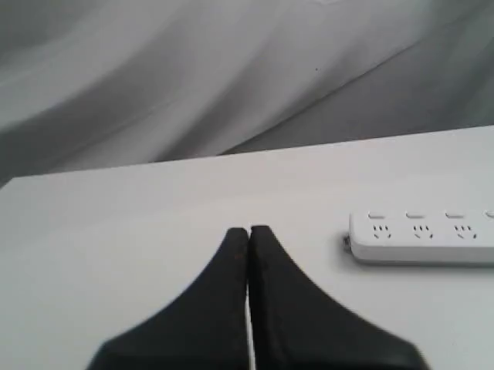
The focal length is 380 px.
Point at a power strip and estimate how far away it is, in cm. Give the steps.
Position in the image: (420, 238)
Opposite edges: (421, 214), (421, 264)
Span in the image = 264 - 214 = 50 px
Physical span: about 5.7 cm
Depth = focal length * physical span / span in the image = 380 * 5.7 / 50 = 43.3 cm
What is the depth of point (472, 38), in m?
1.009
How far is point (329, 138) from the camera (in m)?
1.079
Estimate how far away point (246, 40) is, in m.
0.917
